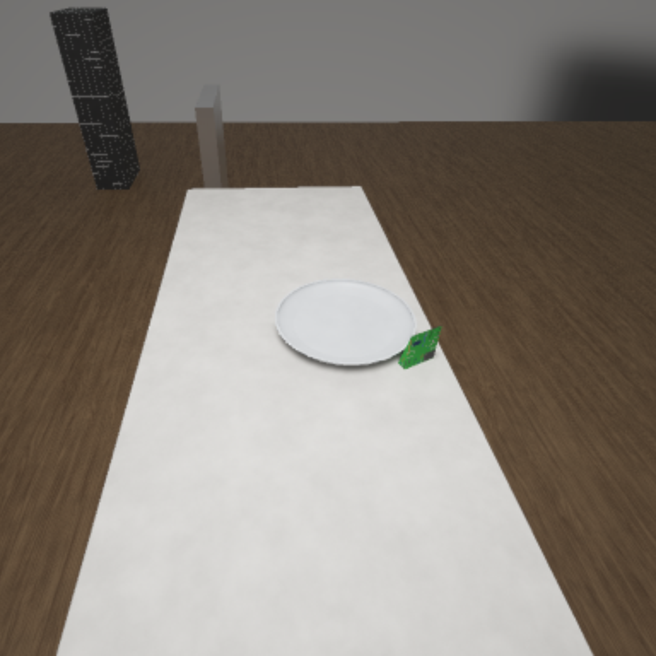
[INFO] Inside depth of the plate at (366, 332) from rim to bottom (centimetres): 1.7
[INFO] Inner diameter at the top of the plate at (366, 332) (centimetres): 25.1
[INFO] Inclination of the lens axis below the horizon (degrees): 38
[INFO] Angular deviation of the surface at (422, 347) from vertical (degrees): 0
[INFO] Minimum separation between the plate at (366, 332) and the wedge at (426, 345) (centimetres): 1.0
